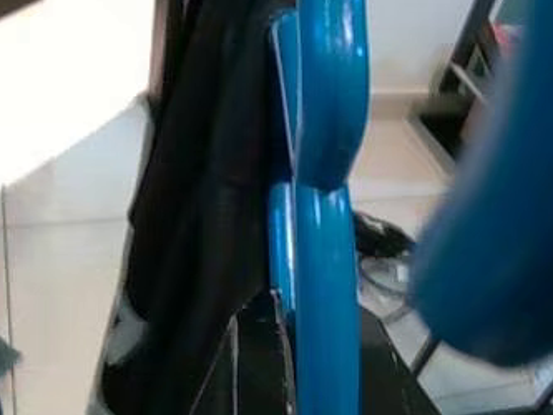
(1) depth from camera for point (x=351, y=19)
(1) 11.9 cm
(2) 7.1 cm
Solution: (2) 7.1 cm
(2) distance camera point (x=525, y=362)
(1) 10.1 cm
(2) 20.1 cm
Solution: (1) 10.1 cm
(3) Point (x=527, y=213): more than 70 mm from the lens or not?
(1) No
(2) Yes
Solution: (2) Yes
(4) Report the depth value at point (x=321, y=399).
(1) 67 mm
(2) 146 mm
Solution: (1) 67 mm
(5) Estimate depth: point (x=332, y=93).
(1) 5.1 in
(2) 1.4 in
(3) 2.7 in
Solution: (3) 2.7 in
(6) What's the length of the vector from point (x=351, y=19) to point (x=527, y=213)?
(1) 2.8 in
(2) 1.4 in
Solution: (2) 1.4 in
